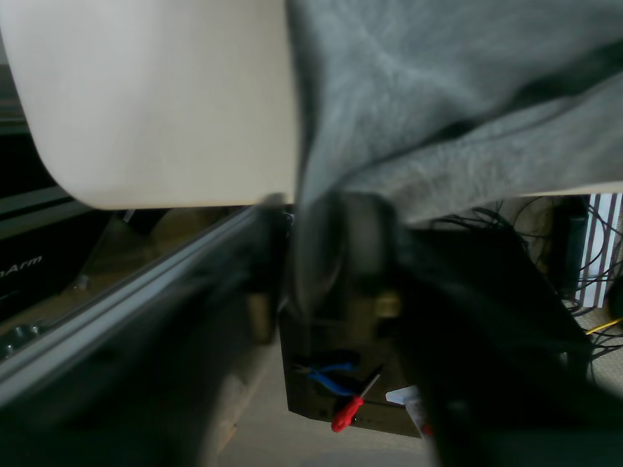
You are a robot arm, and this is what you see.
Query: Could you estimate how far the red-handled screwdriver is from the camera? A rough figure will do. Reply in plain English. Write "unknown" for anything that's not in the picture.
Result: It's about 61 centimetres away.
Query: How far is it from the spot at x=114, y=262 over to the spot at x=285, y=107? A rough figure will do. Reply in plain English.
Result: Roughly 147 centimetres.
